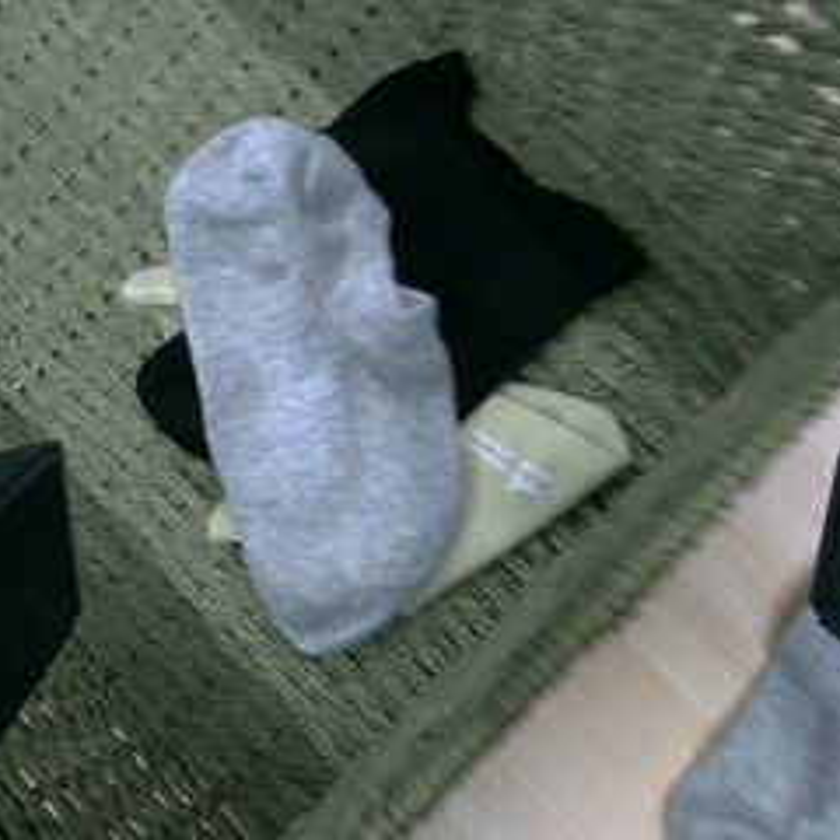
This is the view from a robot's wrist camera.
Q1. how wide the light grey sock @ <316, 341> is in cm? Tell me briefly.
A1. Probably around 7.0 cm.

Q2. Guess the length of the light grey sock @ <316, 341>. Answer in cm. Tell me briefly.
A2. Roughly 14.6 cm at its longest.

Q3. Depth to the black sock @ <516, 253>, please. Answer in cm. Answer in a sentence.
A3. It's roughly 24.5 cm from the lens.

